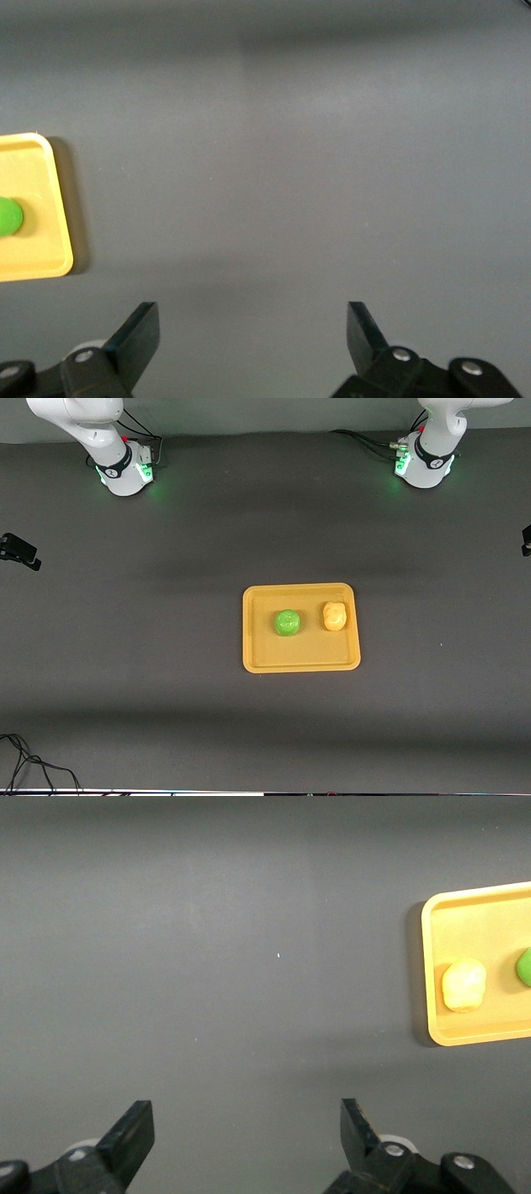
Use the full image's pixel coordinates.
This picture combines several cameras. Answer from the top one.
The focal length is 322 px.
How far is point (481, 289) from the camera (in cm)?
58.7
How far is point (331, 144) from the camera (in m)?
0.564
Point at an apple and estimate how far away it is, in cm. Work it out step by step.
Pixel: (10, 217)
Endpoints: (12, 199), (12, 234)
Apparent size = 234 - 199 = 35 px
True size ≈ 6.5 cm
Depth = focal length × true size / apparent size = 322 × 6.5 / 35 = 59.8 cm
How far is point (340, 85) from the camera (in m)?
0.549
